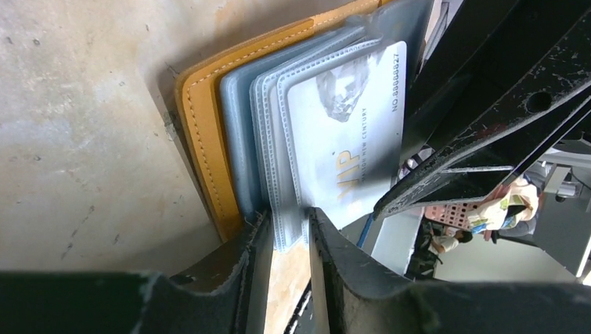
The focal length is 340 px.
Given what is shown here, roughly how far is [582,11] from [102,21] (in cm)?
17.3

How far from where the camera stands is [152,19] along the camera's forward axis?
0.287ft

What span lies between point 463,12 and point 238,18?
4.23 inches

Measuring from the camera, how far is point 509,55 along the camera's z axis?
0.156 meters

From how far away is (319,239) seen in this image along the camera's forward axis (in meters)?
0.113

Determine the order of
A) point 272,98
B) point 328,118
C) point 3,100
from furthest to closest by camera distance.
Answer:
point 328,118, point 272,98, point 3,100

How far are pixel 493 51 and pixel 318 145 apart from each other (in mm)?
98

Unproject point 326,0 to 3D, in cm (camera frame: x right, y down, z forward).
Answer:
(1.6, -8.7, 17.8)

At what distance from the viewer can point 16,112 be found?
0.064 meters

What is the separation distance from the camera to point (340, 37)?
0.409 feet

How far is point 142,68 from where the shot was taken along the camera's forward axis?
0.087m

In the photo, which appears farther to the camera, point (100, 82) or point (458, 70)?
point (458, 70)

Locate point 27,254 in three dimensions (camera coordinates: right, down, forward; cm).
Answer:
(-5.8, 1.9, 7.0)

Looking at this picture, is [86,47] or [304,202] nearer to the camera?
[86,47]

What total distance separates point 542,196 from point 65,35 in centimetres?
129.4

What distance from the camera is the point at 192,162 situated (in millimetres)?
111

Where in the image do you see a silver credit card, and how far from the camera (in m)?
[349, 133], 0.141 m

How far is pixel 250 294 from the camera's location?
0.328ft
